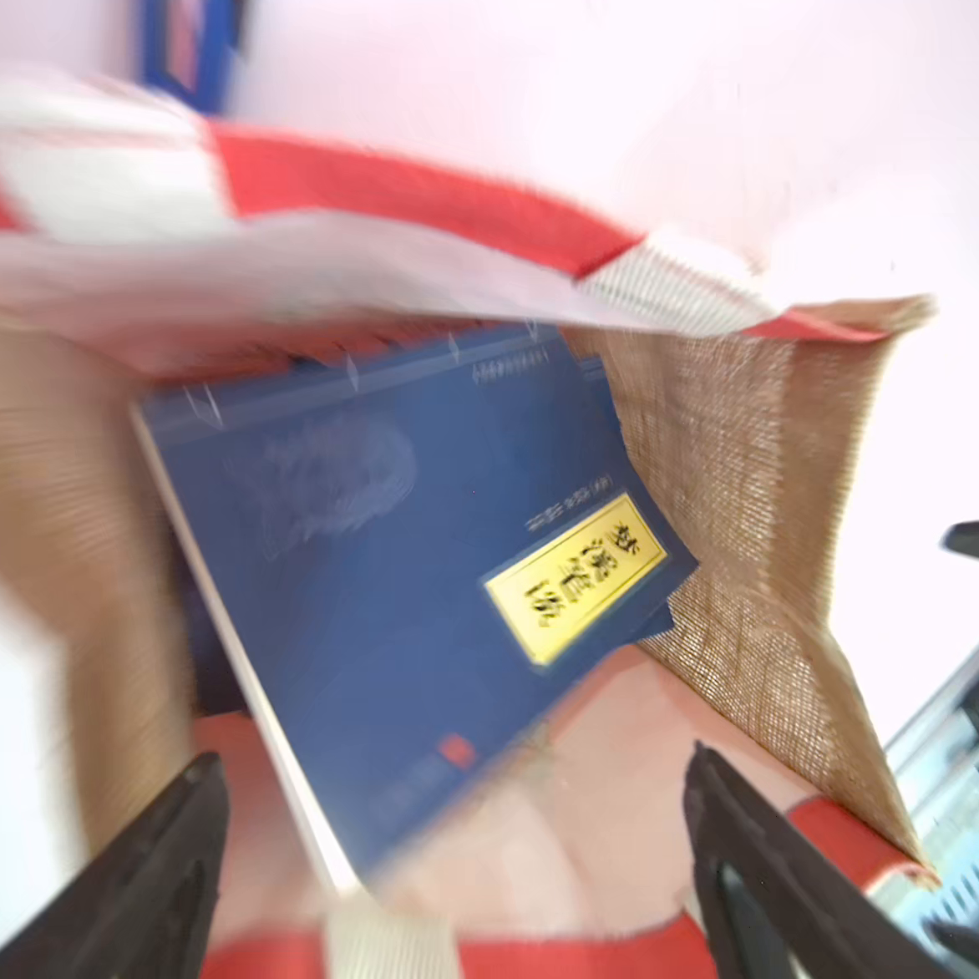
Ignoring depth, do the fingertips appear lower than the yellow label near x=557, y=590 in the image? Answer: yes
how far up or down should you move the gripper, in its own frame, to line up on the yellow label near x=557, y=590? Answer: down 0.043 meters
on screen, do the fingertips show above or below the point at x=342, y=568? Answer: below
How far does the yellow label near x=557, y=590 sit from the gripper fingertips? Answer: 0.118 meters
